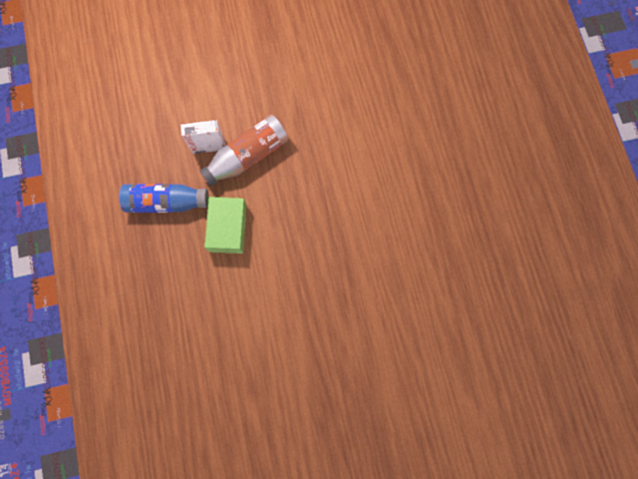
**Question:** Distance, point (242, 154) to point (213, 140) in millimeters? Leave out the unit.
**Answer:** 54

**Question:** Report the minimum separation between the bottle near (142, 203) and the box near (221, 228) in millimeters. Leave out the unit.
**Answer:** 6

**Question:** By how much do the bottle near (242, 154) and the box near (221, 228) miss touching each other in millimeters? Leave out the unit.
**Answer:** 22

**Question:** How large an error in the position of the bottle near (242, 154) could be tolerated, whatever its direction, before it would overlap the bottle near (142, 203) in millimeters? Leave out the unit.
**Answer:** 7

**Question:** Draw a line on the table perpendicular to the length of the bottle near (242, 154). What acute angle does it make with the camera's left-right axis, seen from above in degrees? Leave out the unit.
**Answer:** 51

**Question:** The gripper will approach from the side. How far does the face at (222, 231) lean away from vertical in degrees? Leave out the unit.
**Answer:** 90

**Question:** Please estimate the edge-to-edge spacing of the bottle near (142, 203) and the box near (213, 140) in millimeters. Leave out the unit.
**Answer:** 62

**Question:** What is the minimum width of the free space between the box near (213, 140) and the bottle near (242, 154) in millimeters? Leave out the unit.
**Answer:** 6

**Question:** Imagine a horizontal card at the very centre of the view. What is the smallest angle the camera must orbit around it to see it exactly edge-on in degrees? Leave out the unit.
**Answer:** 78

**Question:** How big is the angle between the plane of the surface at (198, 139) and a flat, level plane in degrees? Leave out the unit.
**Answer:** 90

